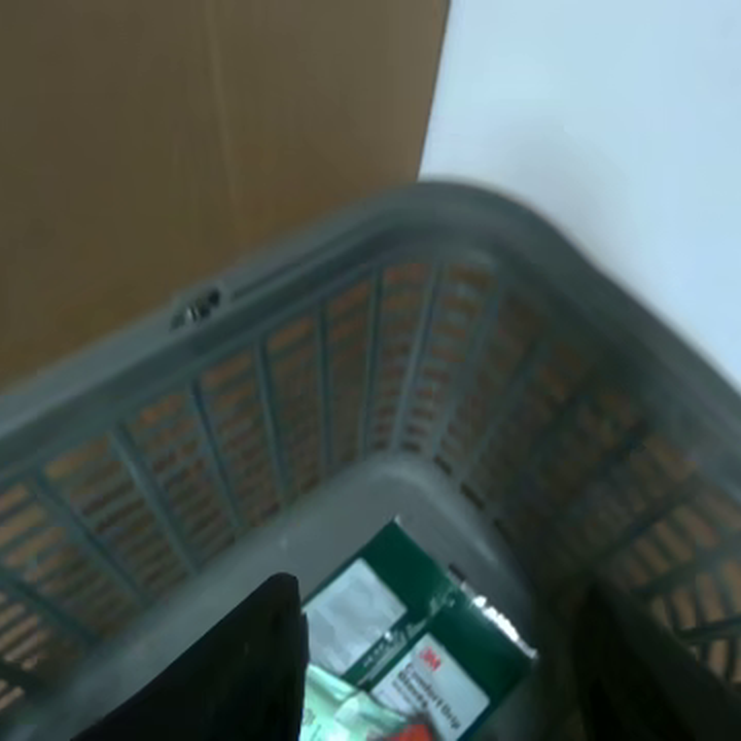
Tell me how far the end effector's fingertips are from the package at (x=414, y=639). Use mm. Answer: About 390 mm straight-line.
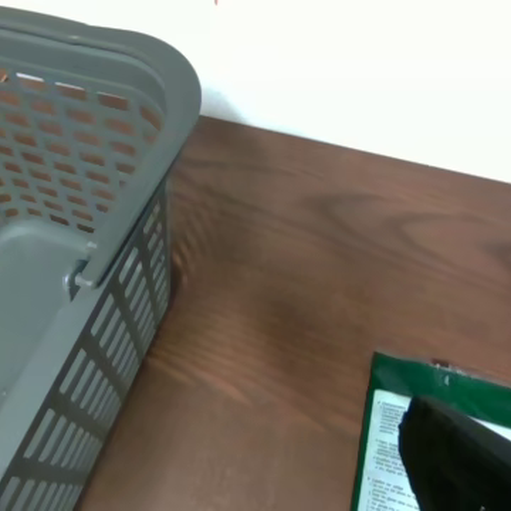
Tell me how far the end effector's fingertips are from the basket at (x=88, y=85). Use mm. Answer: About 286 mm straight-line.
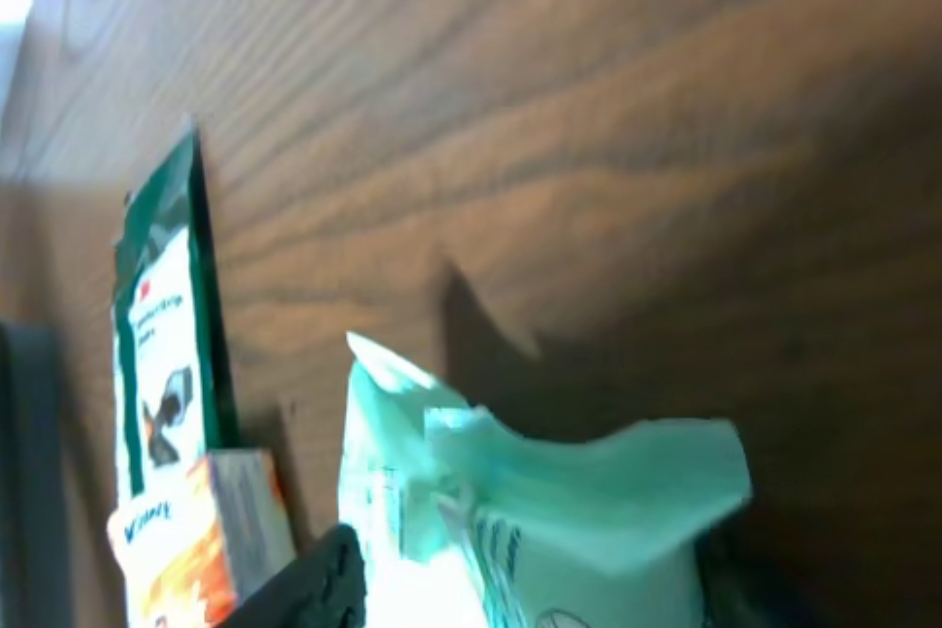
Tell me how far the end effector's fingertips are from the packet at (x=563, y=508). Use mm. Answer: About 13 mm straight-line.
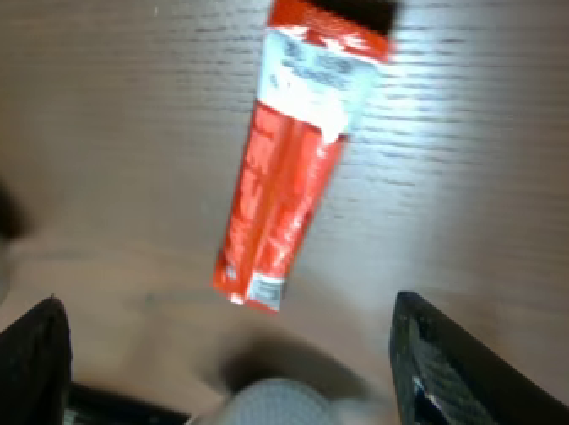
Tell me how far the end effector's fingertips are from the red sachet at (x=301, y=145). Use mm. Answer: About 84 mm straight-line.
